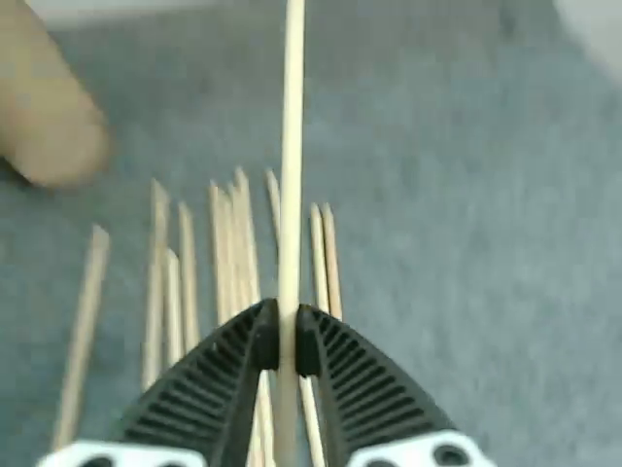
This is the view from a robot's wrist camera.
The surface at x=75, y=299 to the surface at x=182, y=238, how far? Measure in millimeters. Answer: 67 millimeters.
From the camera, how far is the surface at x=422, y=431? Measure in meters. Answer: 0.081 meters.
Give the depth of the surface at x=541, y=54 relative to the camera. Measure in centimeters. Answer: 41.0 centimeters.
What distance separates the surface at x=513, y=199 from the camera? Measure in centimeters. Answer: 31.9 centimeters.
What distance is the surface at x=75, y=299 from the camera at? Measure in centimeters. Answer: 25.1 centimeters.
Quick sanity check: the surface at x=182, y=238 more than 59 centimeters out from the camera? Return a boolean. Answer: False
